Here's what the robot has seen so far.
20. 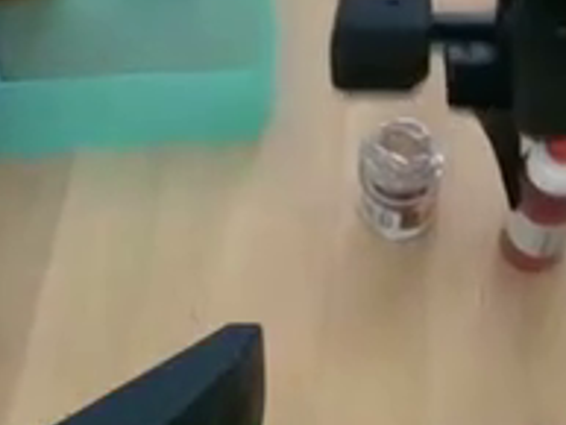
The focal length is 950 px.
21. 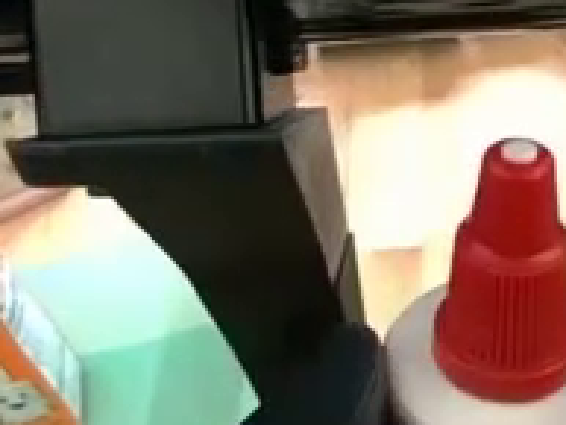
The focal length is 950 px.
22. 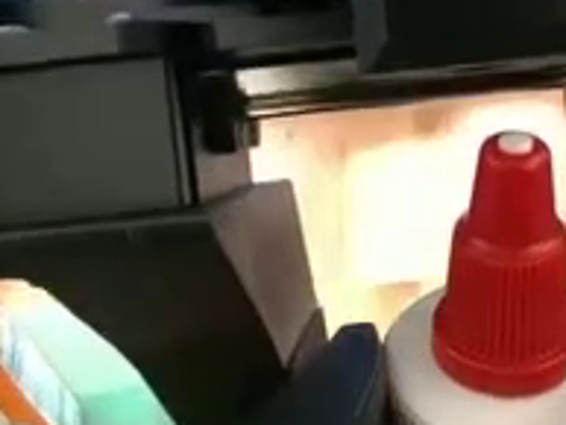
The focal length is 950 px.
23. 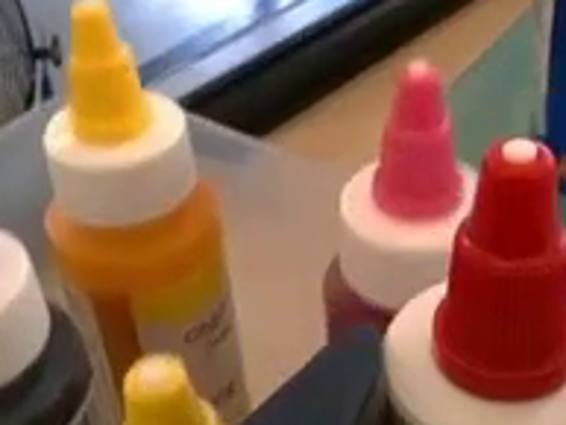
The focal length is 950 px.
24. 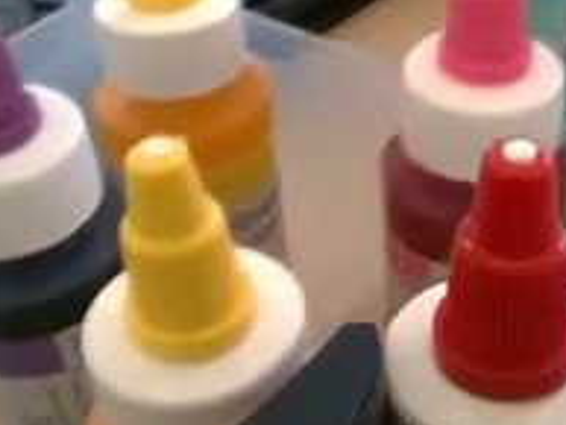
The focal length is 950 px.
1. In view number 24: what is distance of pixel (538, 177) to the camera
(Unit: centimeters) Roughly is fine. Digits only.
8
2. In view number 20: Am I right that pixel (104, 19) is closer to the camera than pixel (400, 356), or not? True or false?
False
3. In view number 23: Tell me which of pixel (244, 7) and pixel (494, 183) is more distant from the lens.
pixel (244, 7)
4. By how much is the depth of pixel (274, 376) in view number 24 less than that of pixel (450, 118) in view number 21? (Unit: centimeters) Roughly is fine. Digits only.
48
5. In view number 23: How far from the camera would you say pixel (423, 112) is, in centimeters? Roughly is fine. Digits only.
15
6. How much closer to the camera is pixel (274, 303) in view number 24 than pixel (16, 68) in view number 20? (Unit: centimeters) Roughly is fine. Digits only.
43
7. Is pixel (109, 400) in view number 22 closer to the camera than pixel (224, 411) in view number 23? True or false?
False
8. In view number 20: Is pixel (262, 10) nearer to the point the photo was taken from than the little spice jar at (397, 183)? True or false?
False
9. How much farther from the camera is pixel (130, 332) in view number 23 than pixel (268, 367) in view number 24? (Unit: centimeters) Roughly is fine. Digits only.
9
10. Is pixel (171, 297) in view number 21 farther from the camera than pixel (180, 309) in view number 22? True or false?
True
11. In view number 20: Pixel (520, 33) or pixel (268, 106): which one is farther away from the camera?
pixel (268, 106)
